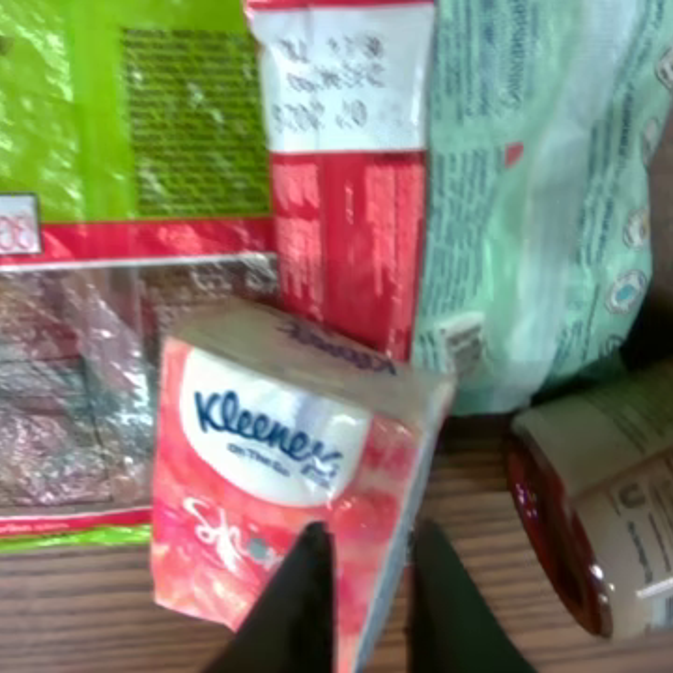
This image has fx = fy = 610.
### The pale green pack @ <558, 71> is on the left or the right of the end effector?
right

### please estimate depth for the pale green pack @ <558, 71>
12.2 centimetres

